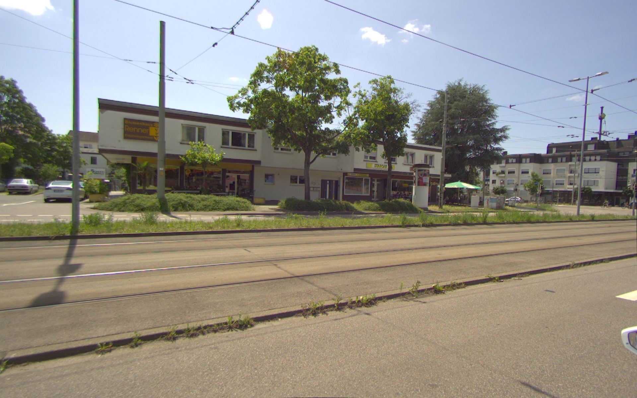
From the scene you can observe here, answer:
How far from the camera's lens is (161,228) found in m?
9.67

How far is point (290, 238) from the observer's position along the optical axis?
9.75m

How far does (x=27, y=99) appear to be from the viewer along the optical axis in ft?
135

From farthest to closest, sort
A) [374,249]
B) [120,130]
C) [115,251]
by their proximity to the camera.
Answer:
[120,130]
[374,249]
[115,251]

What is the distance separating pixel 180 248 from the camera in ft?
25.0

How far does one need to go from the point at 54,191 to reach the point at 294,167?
62.0 ft

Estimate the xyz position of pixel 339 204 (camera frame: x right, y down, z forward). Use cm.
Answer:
(138, 23, 2468)

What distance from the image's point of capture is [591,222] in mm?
20424

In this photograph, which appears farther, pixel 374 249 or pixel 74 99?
pixel 74 99

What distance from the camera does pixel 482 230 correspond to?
1382cm

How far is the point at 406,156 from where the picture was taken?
38.3 m

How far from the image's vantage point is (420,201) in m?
29.9

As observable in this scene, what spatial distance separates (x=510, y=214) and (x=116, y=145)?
26.6 m

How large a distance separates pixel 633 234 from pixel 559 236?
516cm

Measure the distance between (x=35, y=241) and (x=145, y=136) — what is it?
61.4ft

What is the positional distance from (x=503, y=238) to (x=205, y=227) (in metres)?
9.99

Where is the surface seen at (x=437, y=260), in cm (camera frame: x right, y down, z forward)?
(266, 129, 742)

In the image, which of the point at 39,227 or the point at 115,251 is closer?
the point at 115,251

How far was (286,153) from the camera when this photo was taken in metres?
30.3

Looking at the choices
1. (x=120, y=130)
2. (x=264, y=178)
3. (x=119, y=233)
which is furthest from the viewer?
(x=264, y=178)

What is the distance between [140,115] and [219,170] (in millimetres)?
7492

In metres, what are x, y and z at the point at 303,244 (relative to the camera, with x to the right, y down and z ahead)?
(-0.45, 1.09, 8.51)

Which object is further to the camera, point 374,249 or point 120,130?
point 120,130
